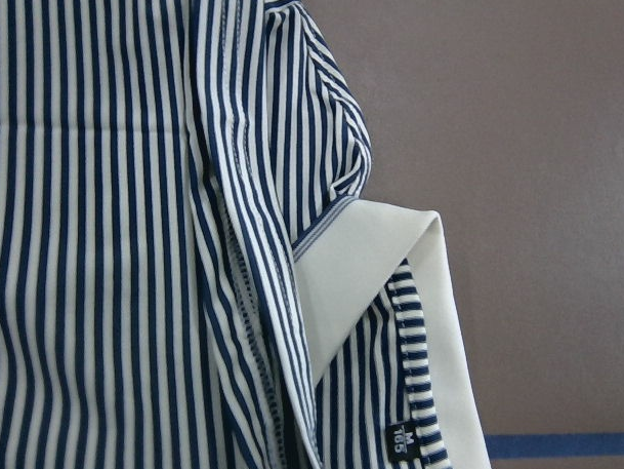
Quick one: depth of point (206,55)? [millimetres] A rough figure will do. Tell me briefly.

Looks like 203 mm.

Say how far point (516,143) is from point (61,178). [millimetres] A rough figure will do. Tell me briefly.

Somewhere around 218 mm.

Which one is more distant from the lens: point (216,398) or point (528,416)? Tell me briefly.

The farther one is point (528,416).

What's the distance to point (61,178) from the camera position? [millimetres] A rough figure will do. Tell me briefly.

Its depth is about 185 mm.

Checking: how far is point (216,398) from point (528,416)? [millimetres] A rough figure will do. Tell me briefly.

I'd say 138 mm.

how far away is point (206,55) from point (301,233)
[millimetres] A rough figure will do. Tell me briefly.

Looks like 86 mm.

Estimate the distance from the camera to point (516,143). [millimetres] A rough figure will do. Tell me briefly.

Point (516,143) sits about 251 mm away.

Estimate the camera's range to point (39,121). [millimetres] A rough figure will do. Tell me briefly.

Approximately 188 mm.

